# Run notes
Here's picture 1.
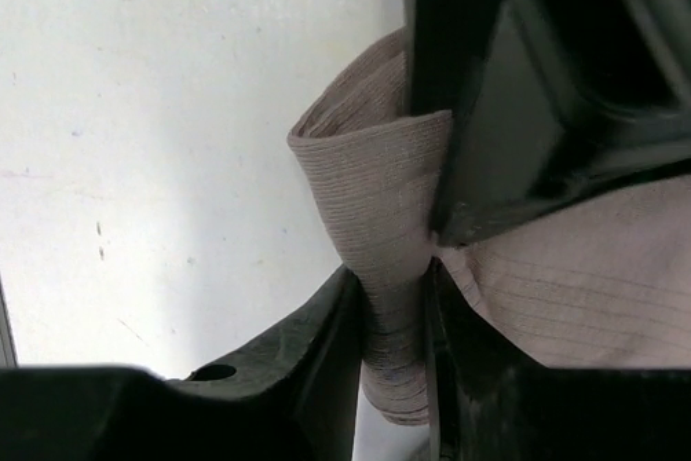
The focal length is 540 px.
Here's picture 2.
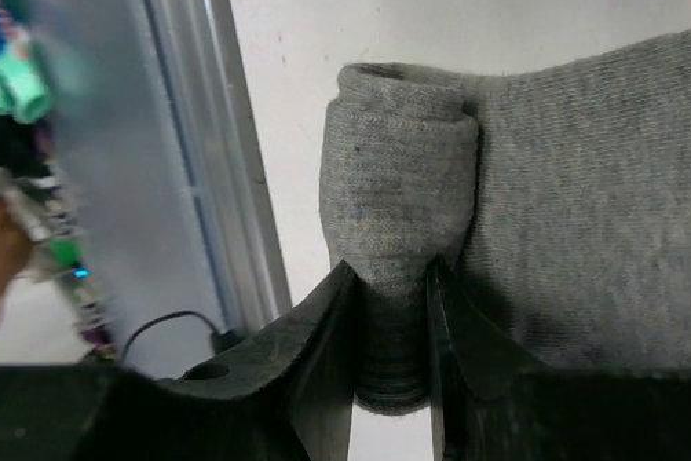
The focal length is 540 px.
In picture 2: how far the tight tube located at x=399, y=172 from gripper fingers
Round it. The fingertips are 4cm from the tight tube located at x=399, y=172.
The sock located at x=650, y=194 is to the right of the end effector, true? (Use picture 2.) Yep.
